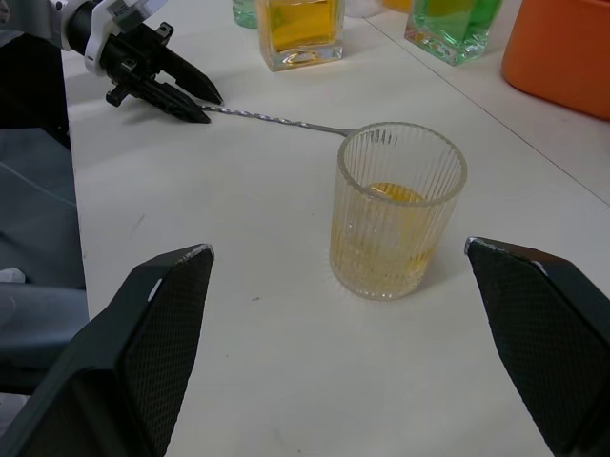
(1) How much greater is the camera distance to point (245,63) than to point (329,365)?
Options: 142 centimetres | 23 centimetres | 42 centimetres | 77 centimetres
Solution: 23 centimetres
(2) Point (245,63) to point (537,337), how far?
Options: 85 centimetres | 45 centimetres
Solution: 45 centimetres
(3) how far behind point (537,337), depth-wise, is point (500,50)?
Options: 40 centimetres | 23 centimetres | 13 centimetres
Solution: 40 centimetres
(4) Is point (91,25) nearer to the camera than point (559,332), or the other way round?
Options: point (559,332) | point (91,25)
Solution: point (559,332)
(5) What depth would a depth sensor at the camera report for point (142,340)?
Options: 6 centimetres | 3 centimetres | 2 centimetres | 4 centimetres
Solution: 6 centimetres
